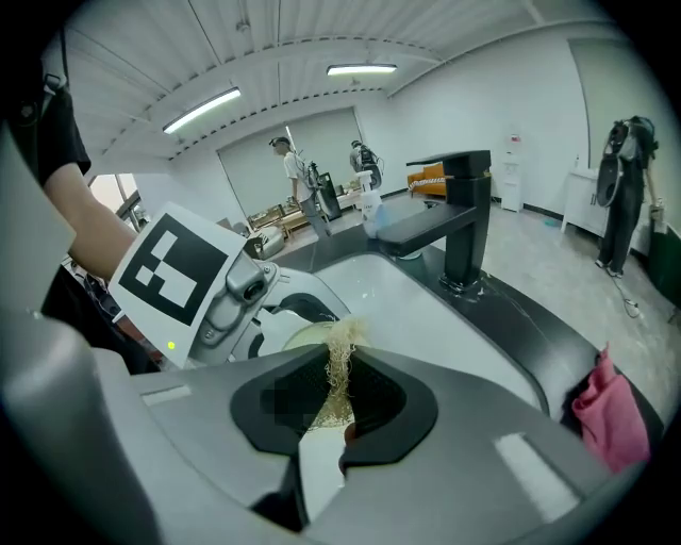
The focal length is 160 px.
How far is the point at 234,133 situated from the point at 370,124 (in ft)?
10.927

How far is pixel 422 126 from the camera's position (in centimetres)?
271.3

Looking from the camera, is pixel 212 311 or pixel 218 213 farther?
pixel 218 213

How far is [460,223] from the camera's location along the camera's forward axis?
0.442ft

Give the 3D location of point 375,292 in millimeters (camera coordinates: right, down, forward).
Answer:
(63, 47, 289)

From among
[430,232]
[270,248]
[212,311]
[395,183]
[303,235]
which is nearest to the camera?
[212,311]

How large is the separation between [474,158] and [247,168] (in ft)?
14.782

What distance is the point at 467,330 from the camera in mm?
165

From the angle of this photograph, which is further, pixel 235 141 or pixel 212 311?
pixel 235 141

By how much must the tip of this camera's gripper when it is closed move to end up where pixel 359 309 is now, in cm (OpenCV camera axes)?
(3.8, 1.9, 16.1)

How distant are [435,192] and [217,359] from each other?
3.663 meters

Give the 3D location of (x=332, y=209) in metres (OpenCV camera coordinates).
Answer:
(-0.190, -1.309, 3.518)

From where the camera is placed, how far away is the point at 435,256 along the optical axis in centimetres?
28.7

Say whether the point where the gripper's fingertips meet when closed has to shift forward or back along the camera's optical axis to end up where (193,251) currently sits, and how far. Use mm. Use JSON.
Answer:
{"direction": "back", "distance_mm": 30}

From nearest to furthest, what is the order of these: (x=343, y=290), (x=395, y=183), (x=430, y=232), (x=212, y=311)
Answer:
1. (x=212, y=311)
2. (x=430, y=232)
3. (x=343, y=290)
4. (x=395, y=183)

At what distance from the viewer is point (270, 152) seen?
10.428 ft

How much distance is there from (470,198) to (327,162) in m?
4.302

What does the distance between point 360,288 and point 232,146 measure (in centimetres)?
467.5

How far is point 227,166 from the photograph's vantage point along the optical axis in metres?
3.030

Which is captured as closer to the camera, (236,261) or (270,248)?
(236,261)

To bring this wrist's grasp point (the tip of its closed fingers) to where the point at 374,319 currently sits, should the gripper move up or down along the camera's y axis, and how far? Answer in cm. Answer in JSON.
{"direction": "down", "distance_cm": 2.9}

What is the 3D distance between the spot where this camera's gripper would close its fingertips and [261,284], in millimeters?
64

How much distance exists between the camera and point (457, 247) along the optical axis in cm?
17.9

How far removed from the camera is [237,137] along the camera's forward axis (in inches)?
108.24

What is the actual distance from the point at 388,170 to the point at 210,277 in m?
4.678

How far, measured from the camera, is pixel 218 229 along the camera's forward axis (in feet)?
0.291

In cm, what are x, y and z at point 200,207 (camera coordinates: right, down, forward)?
(-346.5, -147.8, 308.5)
